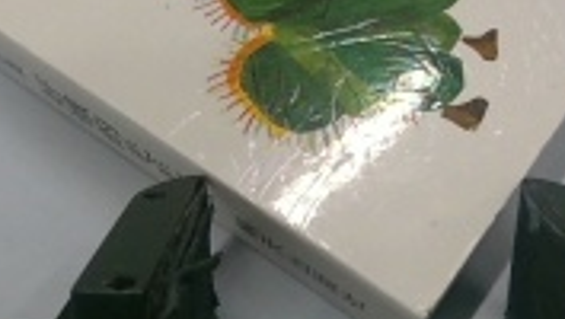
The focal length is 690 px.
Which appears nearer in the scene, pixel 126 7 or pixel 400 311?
pixel 400 311

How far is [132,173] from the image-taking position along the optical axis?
0.119 metres

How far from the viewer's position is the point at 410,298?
0.084 meters

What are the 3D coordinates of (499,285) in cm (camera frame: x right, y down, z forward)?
(3.5, 2.0, 10.7)

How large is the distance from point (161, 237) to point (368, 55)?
0.142 feet

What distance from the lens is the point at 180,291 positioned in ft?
0.251

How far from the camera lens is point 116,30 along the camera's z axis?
107mm

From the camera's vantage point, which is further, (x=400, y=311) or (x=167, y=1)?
(x=167, y=1)

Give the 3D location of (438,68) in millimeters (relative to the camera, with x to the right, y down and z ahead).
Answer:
(23, -13, 102)

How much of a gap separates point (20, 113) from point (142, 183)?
0.090ft

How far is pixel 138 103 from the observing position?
0.100 m

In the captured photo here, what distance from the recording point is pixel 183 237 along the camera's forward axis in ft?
0.265

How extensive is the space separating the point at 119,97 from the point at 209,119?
0.013 metres

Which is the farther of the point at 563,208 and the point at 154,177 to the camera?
the point at 154,177

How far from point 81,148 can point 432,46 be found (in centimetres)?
6.2

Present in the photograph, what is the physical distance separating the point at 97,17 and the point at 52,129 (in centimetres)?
2.6

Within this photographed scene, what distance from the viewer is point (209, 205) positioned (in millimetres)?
92

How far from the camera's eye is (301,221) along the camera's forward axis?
9.0 centimetres

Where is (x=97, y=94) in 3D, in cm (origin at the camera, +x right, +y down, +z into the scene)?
(-2.6, -0.9, 10.1)

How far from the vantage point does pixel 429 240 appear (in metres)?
0.088

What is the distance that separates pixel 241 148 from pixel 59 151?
42 millimetres
